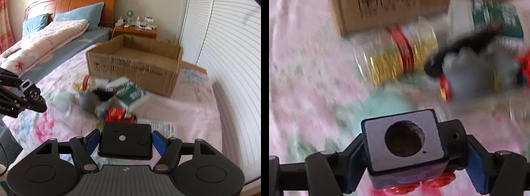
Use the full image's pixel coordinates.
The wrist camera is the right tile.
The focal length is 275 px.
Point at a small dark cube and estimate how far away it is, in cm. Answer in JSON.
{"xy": [406, 144], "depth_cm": 12.1}
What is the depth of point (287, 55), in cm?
28.2
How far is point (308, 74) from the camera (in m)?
0.268
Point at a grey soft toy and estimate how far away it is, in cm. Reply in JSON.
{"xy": [471, 70], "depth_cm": 22.2}
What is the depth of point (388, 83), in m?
0.266
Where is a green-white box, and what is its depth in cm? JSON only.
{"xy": [490, 19], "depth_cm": 27.2}
